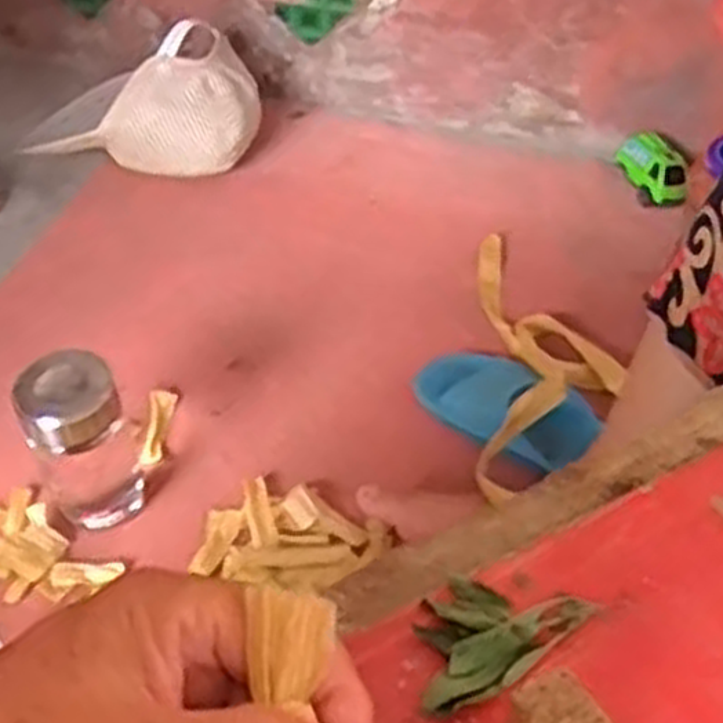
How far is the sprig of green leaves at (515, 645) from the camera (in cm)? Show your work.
Edges: (424, 712), (583, 600)
Physical size ≈ 6.4 cm
Apparent size = √((583 − 424)² + (712 − 600)²) = 194 px
Focal length ≈ 1080 px
Depth = focal length × physical size / apparent size = 1080 × 6.4 / 194 = 35.6 cm
